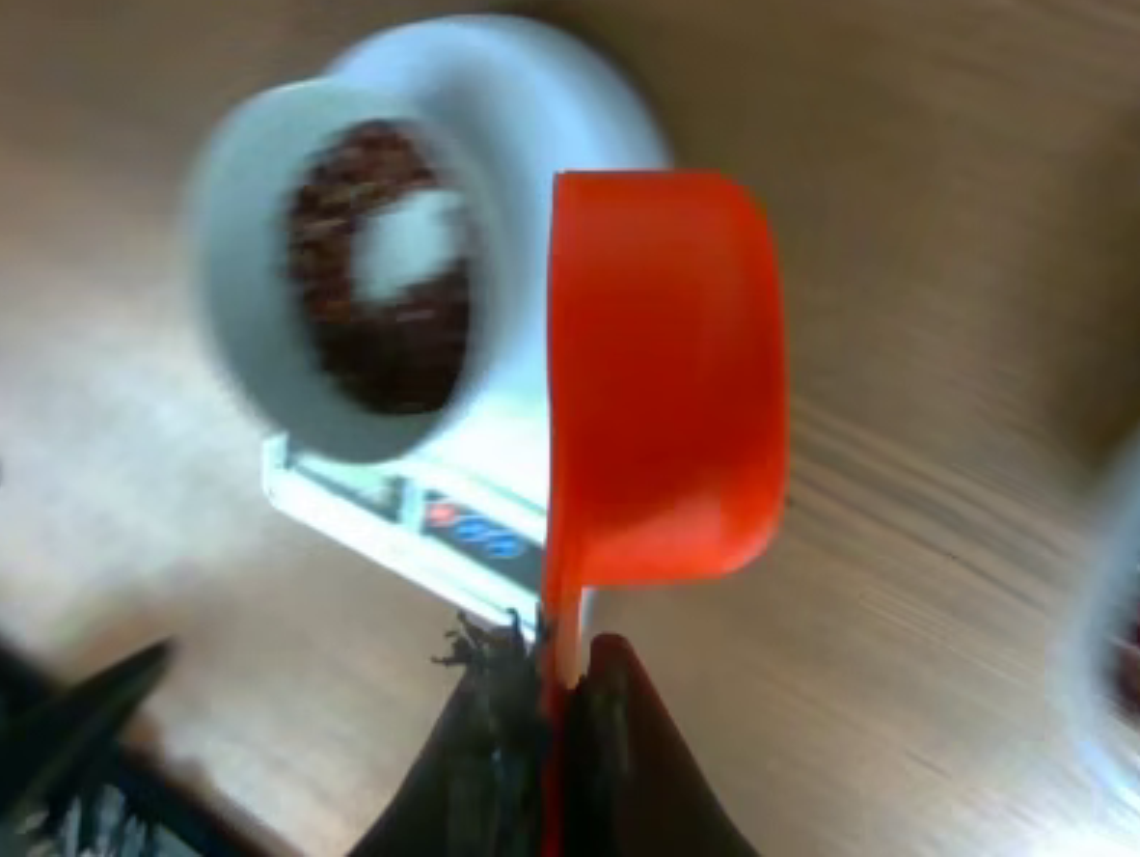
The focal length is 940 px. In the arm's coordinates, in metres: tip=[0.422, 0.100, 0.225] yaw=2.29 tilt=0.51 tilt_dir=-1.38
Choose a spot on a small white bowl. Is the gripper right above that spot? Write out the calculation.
Small white bowl: at (287, 123)
Where the gripper would land: (888, 328)
Offset right in the image ≈ -0.184 m
Offset up in the image ≈ 0.063 m
Image right, in the arm's axes = (cos(yaw), sin(yaw)) = (cos(2.29), sin(2.29)) = (-0.659, 0.752)
Image up, in the arm's axes = (-sin(yaw), cos(yaw)) = (-0.752, -0.659)
Move = offset right × image right + offset up × image up = -0.184 × (-0.659, 0.752) + 0.063 × (-0.752, -0.659) = (0.074, -0.180) m
New position = tip + move = (0.422, 0.100) + (0.074, -0.180) = (0.496, -0.080) m
Length of the move = √(0.074² + (-0.180)²) = 0.195 m
Lined up (within 0.02 m)? 0.195 ≥ 0.02, so no
